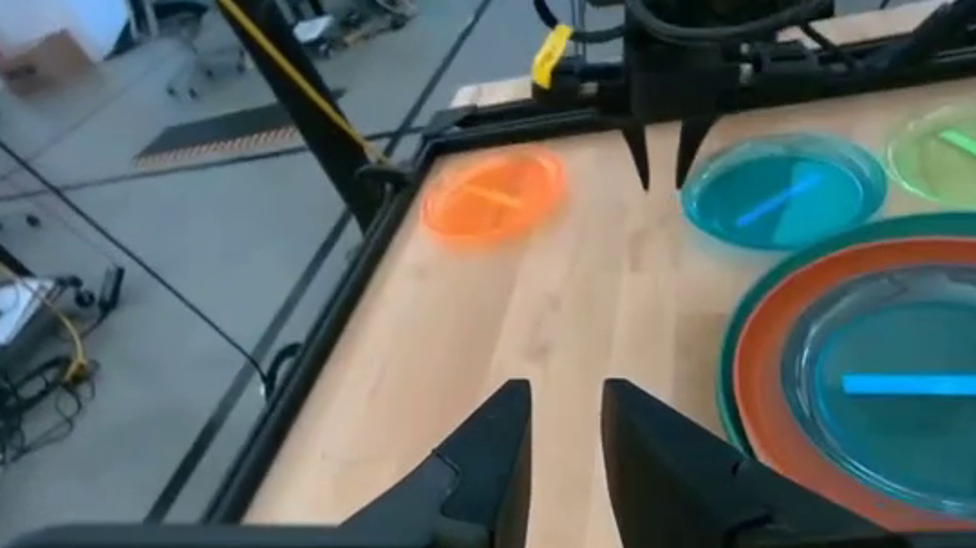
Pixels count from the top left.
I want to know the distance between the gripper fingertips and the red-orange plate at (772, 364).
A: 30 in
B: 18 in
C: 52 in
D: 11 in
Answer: D
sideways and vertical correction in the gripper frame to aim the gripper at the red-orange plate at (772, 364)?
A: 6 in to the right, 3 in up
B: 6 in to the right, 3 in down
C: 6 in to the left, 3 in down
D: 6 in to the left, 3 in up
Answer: B
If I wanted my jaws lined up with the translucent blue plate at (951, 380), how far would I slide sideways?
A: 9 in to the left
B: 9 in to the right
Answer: B
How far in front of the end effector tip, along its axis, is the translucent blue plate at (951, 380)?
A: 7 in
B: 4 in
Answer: A
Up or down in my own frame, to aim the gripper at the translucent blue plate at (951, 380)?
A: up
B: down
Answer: B
